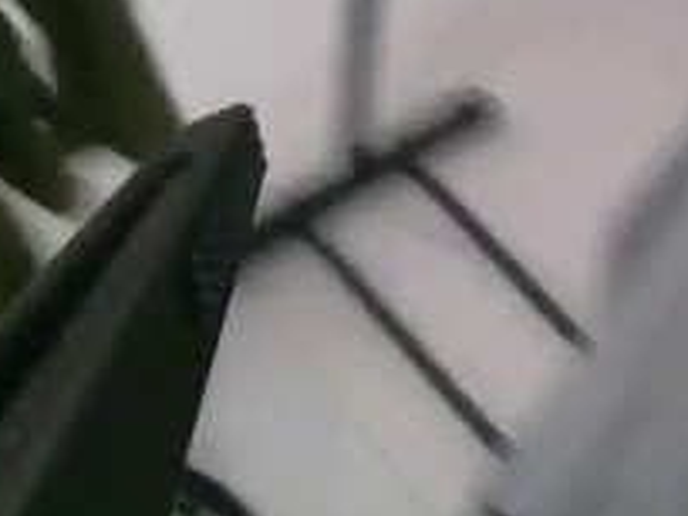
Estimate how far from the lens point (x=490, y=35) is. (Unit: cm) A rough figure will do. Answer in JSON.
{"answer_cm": 136}

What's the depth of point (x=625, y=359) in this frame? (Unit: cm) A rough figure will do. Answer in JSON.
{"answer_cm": 53}

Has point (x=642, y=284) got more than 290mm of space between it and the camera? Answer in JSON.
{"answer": true}

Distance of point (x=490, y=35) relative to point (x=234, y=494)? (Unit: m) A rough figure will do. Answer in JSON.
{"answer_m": 0.65}

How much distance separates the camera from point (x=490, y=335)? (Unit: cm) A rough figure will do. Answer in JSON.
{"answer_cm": 114}

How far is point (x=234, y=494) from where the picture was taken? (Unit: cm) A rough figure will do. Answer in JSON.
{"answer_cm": 105}

